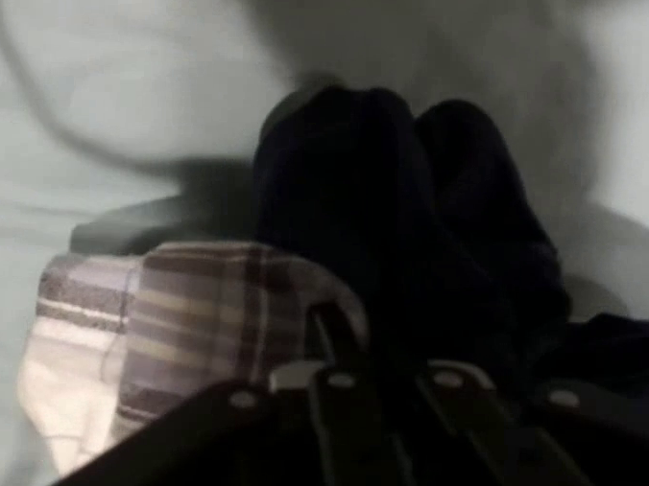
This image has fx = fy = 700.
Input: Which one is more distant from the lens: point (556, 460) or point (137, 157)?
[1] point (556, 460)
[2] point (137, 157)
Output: 2
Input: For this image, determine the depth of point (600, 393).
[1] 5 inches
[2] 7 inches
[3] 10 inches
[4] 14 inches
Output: 1
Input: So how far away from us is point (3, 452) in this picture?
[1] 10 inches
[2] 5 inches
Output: 1
